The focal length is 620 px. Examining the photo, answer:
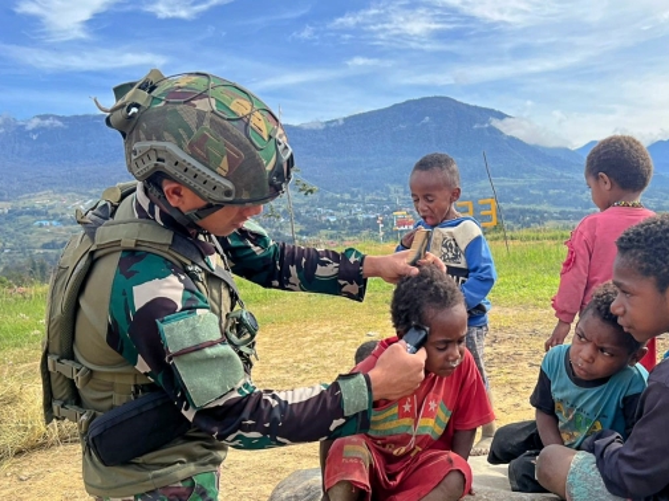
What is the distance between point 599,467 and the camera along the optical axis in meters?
2.27

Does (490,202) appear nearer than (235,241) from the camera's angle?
No

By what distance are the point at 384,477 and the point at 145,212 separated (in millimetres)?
1399

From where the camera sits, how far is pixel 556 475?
2.54 metres

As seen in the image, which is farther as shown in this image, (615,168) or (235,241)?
(615,168)

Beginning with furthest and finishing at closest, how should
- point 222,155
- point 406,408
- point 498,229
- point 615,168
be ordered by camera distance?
1. point 498,229
2. point 615,168
3. point 406,408
4. point 222,155

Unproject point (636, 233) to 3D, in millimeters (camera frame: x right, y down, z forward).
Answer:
(1139, -63, 2267)

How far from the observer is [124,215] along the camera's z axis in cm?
220

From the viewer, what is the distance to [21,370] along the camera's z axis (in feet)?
27.1

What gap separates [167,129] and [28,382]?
6333 millimetres

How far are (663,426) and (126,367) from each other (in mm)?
1762

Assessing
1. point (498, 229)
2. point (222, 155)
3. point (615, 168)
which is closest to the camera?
point (222, 155)

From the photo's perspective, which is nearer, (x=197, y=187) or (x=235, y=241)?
(x=197, y=187)

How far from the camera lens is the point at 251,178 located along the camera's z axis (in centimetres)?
197

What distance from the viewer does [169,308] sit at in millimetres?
1889

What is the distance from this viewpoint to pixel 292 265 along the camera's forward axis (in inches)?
116

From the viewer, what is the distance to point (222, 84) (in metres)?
2.08

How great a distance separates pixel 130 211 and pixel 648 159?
304 centimetres

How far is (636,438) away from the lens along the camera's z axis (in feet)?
6.69

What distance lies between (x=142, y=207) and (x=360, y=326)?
796cm

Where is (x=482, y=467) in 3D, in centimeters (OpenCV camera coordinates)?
(85, 125, 352)

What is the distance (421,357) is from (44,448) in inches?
194

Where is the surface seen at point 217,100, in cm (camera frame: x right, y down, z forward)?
(-37, -47, 198)
